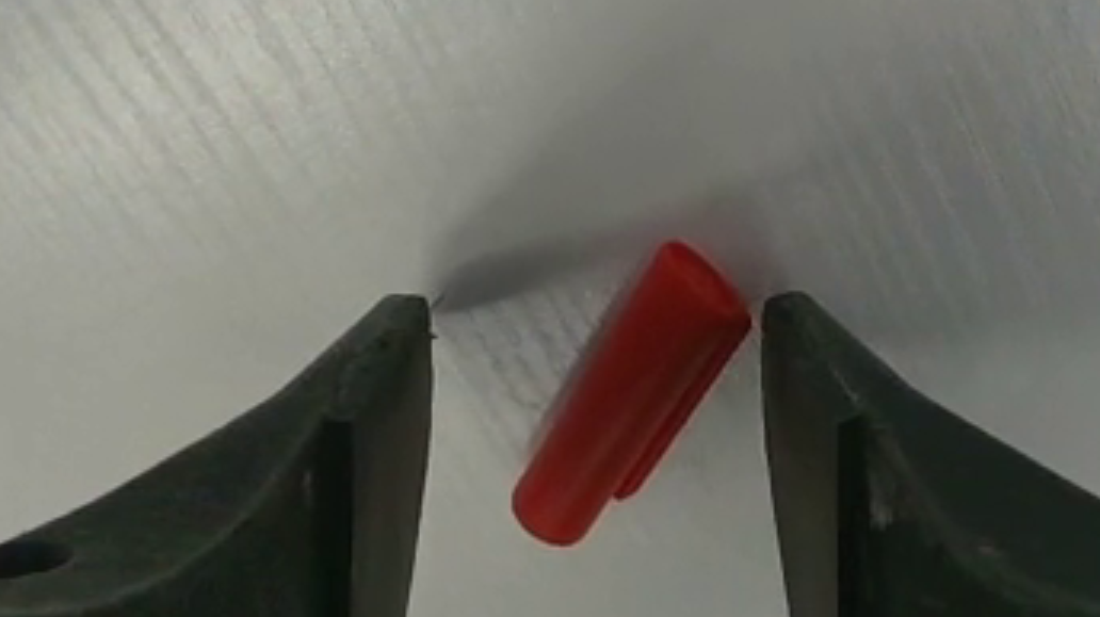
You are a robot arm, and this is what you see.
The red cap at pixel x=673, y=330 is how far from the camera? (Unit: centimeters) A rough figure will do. about 14 cm
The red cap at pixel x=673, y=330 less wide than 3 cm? yep
